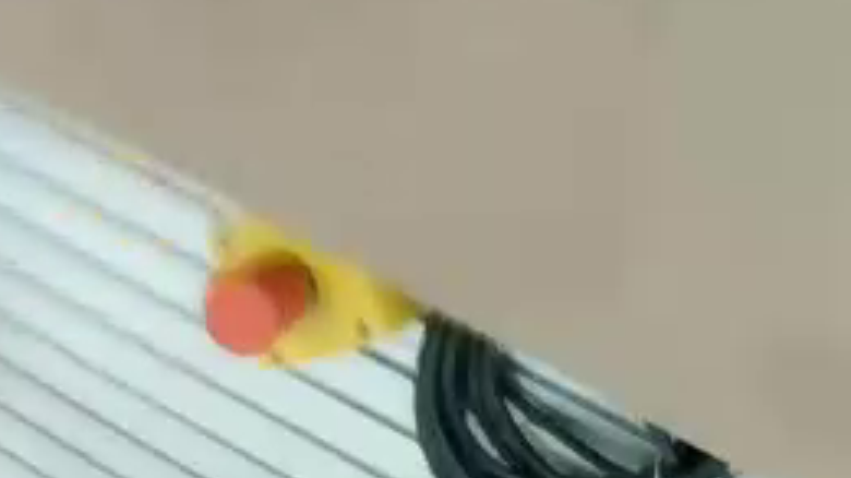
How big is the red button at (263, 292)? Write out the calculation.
Actual size: about 4.7 cm
Edge pixels: (217, 342), (293, 260)
Apparent size = sqrt((293 - 217)^2 + (342 - 260)^2) = 112 px
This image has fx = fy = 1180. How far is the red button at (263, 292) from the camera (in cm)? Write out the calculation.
Depth = focal length * actual size / apparent size = 1180 * 4.7 / 112 = 49.5 cm
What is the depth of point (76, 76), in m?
0.412
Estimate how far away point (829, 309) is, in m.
0.362
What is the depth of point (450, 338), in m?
0.532
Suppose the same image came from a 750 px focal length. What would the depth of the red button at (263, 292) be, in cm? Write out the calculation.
Depth = focal length * actual size / apparent size = 750 * 4.7 / 112 = 31.5 cm
